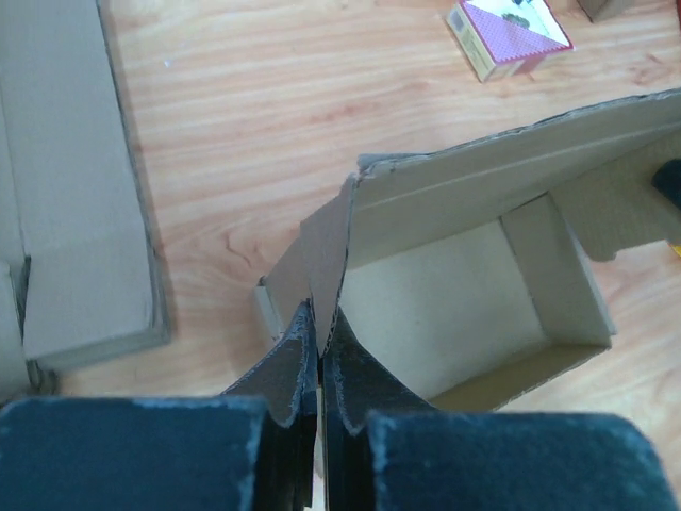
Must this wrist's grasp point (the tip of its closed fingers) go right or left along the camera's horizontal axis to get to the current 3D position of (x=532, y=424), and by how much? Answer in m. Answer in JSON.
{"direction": "right", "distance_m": 0.020}

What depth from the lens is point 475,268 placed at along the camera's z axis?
29.6 cm

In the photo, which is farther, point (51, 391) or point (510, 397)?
point (510, 397)

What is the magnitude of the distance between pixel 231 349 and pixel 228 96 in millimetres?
167

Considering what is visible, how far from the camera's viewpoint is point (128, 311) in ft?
0.66

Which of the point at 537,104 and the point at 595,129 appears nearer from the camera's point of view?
the point at 595,129

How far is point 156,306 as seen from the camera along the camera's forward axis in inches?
8.34

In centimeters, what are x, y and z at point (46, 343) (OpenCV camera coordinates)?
(-12.7, 3.8, 19.3)

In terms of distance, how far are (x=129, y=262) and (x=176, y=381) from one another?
0.226 ft

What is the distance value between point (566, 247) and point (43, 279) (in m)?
0.28

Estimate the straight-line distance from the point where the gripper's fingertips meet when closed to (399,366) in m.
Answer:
0.14

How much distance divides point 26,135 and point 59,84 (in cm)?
3.3

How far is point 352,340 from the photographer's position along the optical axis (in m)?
0.11

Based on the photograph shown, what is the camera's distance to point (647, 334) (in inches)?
13.46

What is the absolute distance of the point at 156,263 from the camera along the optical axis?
24.1cm

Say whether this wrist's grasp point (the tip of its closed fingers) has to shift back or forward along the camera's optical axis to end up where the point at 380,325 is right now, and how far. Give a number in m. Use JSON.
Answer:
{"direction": "forward", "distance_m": 0.125}

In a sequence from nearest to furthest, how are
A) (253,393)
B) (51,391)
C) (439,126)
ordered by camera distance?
1. (253,393)
2. (51,391)
3. (439,126)

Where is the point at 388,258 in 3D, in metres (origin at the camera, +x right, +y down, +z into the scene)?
(0.029, 0.002, 0.283)

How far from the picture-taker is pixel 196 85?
0.30 m

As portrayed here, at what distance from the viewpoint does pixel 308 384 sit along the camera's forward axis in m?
0.08

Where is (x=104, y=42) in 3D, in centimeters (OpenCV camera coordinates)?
(-13.1, -11.9, 25.1)

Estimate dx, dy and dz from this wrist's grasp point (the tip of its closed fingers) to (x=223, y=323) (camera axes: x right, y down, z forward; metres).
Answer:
(-0.060, 0.019, 0.107)

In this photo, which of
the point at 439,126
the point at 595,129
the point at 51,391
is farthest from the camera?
the point at 439,126

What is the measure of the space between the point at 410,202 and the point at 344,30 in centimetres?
25.0

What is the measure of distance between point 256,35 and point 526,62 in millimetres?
218

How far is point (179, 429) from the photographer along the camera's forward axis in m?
0.03

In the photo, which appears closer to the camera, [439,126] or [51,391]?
[51,391]
